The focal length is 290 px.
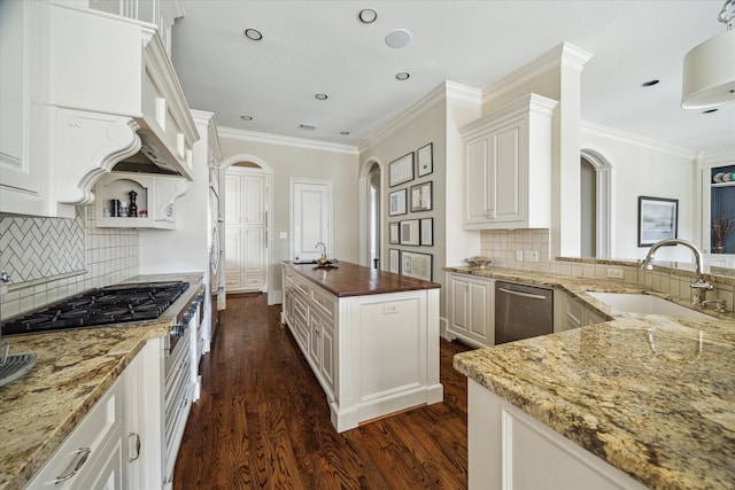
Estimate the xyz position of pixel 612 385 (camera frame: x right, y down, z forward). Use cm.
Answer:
(52, 30, 62)

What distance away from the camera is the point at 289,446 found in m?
1.67

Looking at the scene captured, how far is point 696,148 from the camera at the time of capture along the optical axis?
17.8 ft

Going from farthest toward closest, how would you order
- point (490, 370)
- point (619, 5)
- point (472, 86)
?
point (472, 86) → point (619, 5) → point (490, 370)

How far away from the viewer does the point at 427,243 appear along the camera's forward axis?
366 centimetres

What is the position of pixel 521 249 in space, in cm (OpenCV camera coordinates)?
(163, 5, 306)

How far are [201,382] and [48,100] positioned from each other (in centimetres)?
218

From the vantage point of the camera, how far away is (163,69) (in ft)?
4.56

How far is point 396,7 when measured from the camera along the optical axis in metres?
2.18

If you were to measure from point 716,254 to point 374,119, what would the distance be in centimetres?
632

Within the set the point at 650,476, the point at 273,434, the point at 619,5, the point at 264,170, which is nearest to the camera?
the point at 650,476

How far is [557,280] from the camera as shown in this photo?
2387mm

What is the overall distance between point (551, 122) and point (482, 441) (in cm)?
303

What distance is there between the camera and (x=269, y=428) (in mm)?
1840

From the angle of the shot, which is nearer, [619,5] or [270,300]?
[619,5]

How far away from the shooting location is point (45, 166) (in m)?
0.98

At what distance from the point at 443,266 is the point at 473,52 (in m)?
2.16

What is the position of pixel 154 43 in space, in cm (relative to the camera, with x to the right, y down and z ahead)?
(-89, -84, 121)

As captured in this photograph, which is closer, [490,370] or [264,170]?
[490,370]

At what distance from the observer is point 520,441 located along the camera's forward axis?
0.61 m

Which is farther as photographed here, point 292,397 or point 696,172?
point 696,172

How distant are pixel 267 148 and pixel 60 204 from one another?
4215mm

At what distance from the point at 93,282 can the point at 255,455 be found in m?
1.40
